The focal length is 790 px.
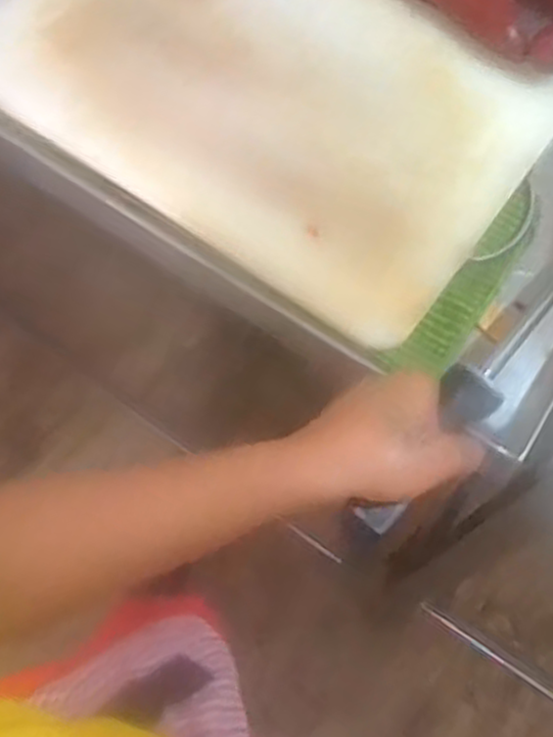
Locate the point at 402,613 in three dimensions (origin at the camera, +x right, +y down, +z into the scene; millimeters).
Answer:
(197, 382, 1282)

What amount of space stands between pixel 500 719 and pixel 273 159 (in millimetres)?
1029

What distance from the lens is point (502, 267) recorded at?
57.3 cm

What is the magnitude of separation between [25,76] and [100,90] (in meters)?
0.06

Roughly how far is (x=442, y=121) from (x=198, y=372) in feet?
2.92

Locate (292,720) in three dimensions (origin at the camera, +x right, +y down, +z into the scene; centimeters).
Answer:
(2.3, 54.2, 126.7)

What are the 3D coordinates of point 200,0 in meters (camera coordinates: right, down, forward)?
(-0.064, -0.310, 0.636)

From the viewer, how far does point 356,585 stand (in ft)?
4.17

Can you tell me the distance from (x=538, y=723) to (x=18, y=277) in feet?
3.73

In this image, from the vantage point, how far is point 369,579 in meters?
1.27

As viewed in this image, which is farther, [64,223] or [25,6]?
[64,223]

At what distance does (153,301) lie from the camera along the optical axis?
1409 millimetres

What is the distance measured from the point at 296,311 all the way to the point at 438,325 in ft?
0.33

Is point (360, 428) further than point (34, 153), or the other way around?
point (34, 153)

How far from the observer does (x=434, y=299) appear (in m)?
0.56

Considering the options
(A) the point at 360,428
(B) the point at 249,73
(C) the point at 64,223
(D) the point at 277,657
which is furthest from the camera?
(C) the point at 64,223

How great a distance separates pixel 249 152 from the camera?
587 mm

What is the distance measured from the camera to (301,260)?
1.843 feet

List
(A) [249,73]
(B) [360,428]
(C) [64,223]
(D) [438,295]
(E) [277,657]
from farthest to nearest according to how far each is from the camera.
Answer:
(C) [64,223]
(E) [277,657]
(A) [249,73]
(D) [438,295]
(B) [360,428]

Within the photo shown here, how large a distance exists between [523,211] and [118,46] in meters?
0.34

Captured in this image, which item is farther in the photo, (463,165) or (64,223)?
(64,223)

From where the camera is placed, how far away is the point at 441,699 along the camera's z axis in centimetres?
127.9

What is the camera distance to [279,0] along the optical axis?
643mm
